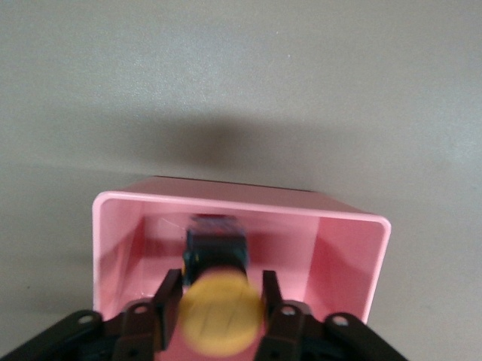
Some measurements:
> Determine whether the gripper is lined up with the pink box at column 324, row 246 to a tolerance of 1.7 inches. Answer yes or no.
No.
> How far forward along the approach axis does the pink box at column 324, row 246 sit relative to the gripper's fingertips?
Around 4.9 centimetres.
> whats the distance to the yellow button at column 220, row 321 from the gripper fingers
Around 3.5 centimetres.
